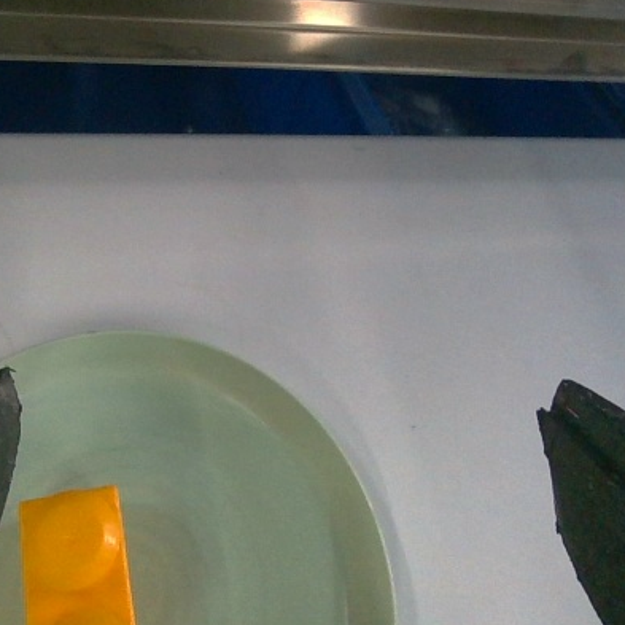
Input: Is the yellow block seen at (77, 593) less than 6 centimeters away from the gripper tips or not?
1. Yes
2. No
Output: 2
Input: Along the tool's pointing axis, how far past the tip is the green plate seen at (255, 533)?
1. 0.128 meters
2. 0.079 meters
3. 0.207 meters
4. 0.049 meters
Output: 2
